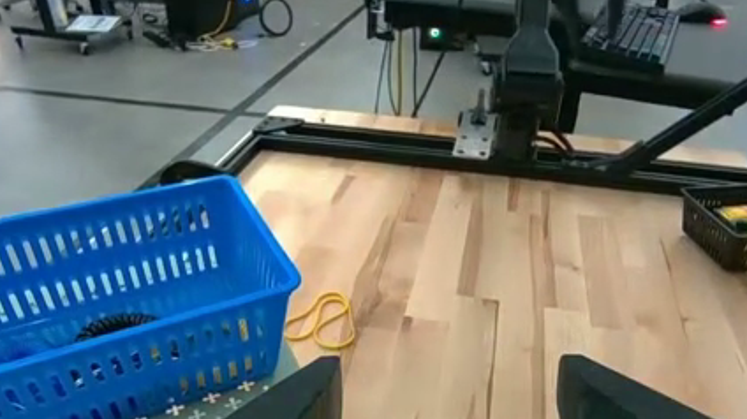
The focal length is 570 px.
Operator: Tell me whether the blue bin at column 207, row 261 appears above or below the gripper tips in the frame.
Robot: Above.
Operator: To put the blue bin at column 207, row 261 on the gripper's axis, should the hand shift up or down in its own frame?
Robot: Down.
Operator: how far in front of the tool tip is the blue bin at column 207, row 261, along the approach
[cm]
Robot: 20.0 cm.
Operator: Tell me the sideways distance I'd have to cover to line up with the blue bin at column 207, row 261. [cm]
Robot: 11.8 cm left.
